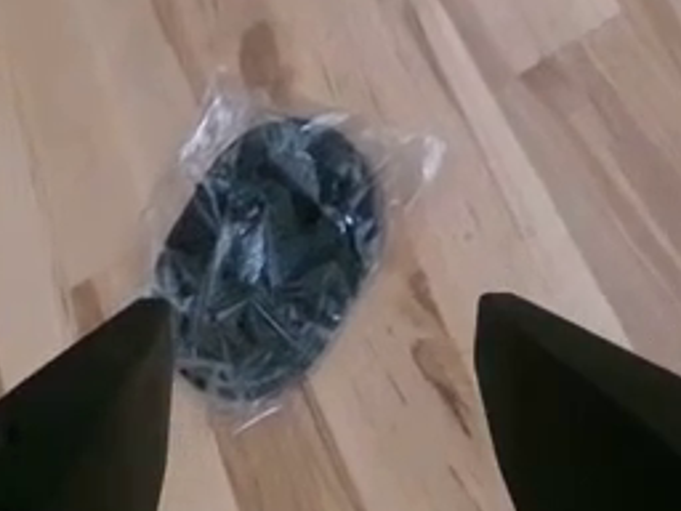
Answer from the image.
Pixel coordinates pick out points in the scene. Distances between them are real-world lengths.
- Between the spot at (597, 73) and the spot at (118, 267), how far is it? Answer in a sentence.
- Measured point to point, the spot at (118, 267) and the spot at (597, 73) are 18.1 centimetres apart.
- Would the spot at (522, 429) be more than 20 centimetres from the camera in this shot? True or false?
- false
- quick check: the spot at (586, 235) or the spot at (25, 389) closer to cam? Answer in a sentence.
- Of the spot at (586, 235) and the spot at (25, 389), the lower depth value goes to the spot at (25, 389).
